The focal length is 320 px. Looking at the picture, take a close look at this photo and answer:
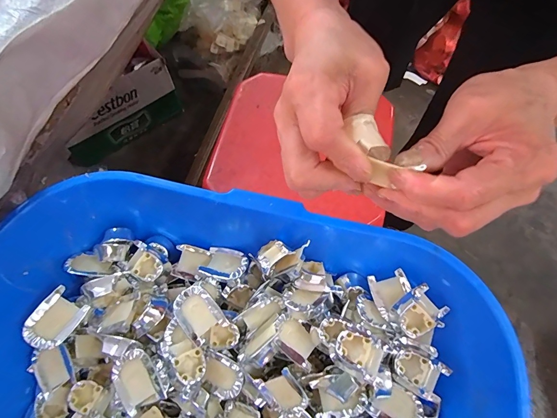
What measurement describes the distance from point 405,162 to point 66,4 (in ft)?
1.34

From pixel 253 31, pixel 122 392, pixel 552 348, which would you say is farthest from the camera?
pixel 253 31

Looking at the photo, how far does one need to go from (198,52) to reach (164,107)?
0.27 meters

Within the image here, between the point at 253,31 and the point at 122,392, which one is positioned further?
the point at 253,31

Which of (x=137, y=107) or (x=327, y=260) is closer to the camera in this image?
(x=327, y=260)

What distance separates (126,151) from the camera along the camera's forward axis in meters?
1.10

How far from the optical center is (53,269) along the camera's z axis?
364 millimetres

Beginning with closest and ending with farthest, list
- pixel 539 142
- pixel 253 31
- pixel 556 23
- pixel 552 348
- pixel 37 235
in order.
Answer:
pixel 539 142, pixel 37 235, pixel 556 23, pixel 552 348, pixel 253 31

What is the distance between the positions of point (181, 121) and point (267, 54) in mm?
447

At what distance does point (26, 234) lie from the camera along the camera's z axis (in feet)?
1.10

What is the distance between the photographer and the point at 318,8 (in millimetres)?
202

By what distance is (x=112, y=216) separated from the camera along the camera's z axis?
14.87 inches

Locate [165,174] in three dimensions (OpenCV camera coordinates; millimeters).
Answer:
(-378, -116, 1067)

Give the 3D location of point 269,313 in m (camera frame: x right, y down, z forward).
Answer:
(-0.010, 0.112, 0.344)

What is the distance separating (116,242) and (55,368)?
139 mm

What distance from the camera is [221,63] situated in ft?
3.89

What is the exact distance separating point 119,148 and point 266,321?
3.181ft

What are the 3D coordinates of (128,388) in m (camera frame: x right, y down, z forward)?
(-0.143, 0.171, 0.305)

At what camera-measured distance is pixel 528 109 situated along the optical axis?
167 mm

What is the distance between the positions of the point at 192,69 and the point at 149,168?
0.42 metres

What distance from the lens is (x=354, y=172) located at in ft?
0.58

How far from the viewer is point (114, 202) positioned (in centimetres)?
37.1

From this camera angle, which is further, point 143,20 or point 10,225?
point 143,20
